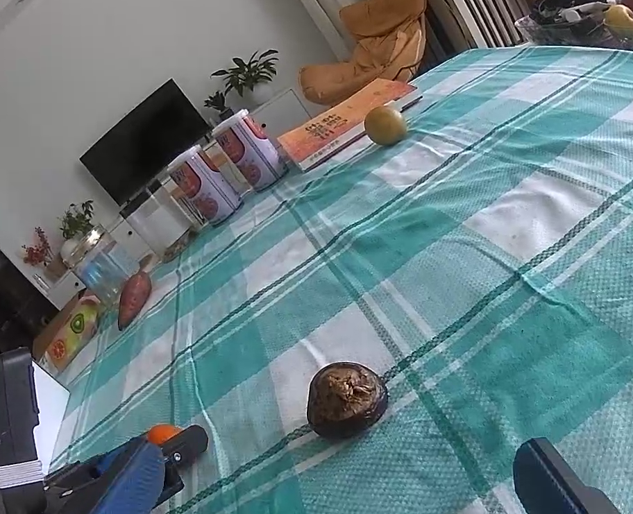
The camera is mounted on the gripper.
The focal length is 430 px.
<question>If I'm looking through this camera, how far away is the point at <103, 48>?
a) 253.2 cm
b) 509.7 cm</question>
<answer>a</answer>
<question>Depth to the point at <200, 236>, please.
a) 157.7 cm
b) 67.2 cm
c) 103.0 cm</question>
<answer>b</answer>
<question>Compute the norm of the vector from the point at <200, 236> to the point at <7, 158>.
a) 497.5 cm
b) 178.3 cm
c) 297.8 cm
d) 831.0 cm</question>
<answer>c</answer>
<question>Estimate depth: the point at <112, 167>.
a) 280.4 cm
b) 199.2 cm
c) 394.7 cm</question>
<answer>a</answer>
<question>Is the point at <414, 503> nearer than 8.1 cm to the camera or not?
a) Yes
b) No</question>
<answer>b</answer>
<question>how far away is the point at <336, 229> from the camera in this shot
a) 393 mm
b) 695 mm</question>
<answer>a</answer>
